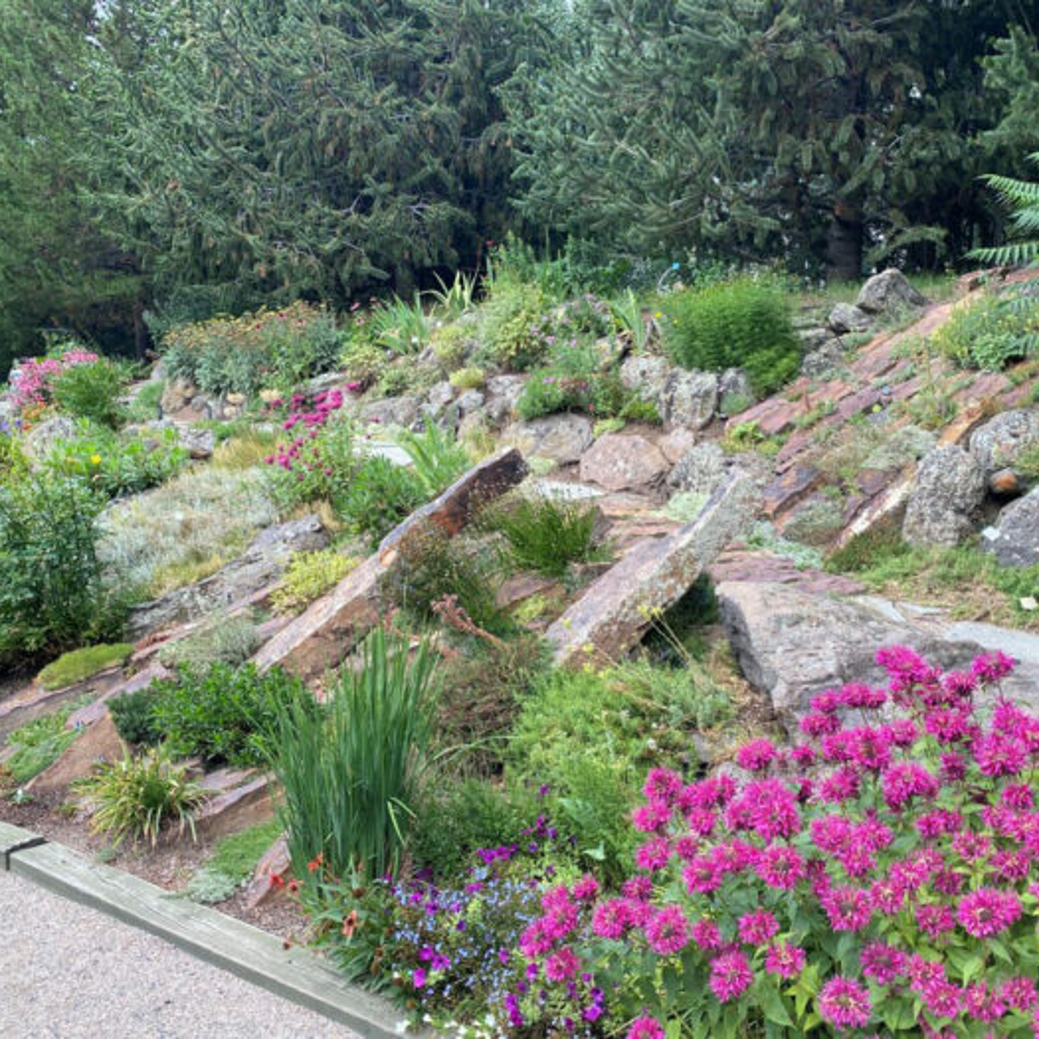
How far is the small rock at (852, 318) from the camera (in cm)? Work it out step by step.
Edges: (827, 318), (872, 318)
Physical span ≈ 41.3 cm
Span in pixels = 872 - 827 = 45 px
Focal length ≈ 980 px
Distance = focal length · physical span / span in pixels = 980 · 41.3 / 45 = 899.4 cm
